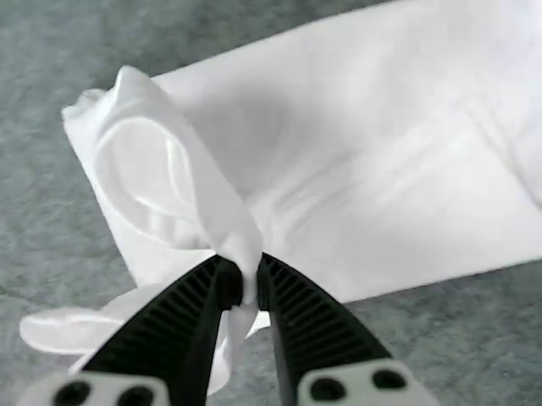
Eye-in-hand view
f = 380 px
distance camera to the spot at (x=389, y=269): 8 inches
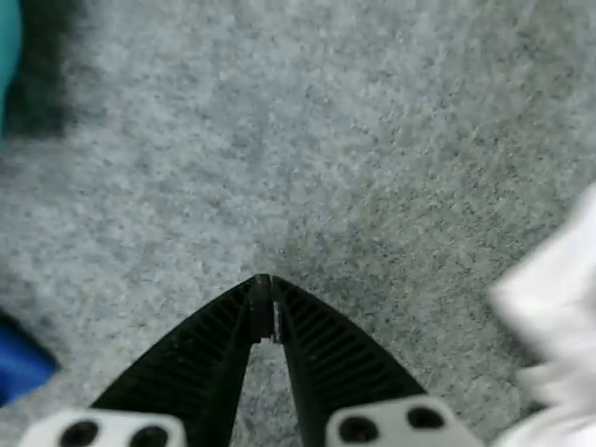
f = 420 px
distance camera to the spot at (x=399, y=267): 5 inches
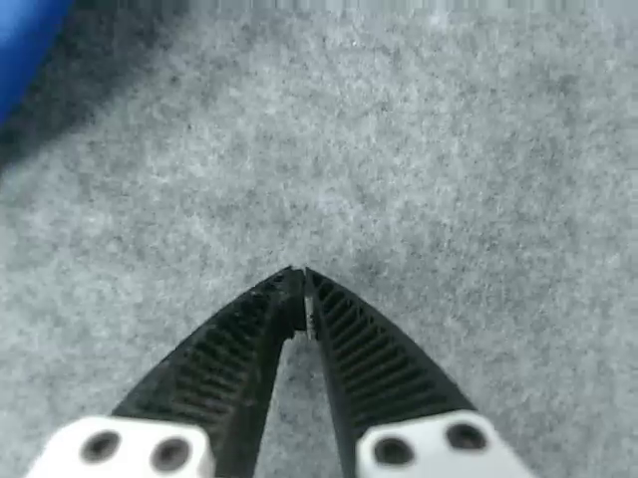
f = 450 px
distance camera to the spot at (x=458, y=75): 6 inches
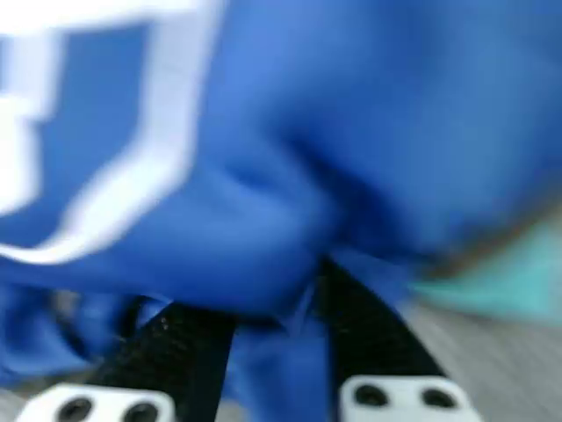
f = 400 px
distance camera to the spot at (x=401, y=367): 3 inches
